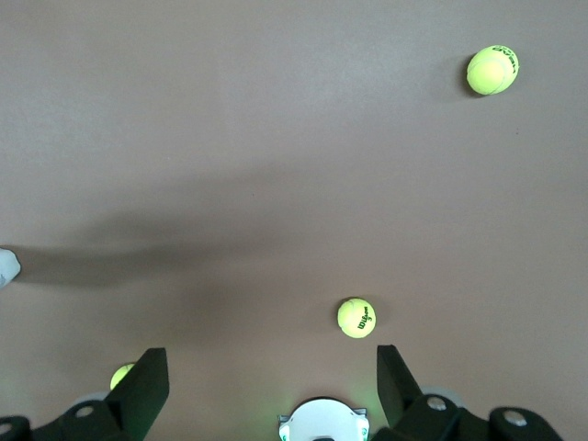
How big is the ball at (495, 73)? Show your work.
Physical size ≈ 6.6 cm
Edge pixels: (476, 54), (508, 86)
Size in pixels = √((508 − 476)² + (86 − 54)²) = 45 px
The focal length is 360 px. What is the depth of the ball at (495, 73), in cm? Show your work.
Distance from the camera = focal length × physical size ÷ size in pixels = 360 × 6.6 ÷ 45 = 52.8 cm
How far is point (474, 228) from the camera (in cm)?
62.8
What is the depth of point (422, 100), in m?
0.568
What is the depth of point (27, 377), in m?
0.747
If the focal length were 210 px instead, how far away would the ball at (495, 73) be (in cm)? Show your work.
Distance from the camera = focal length × physical size ÷ size in pixels = 210 × 6.6 ÷ 45 = 30.8 cm
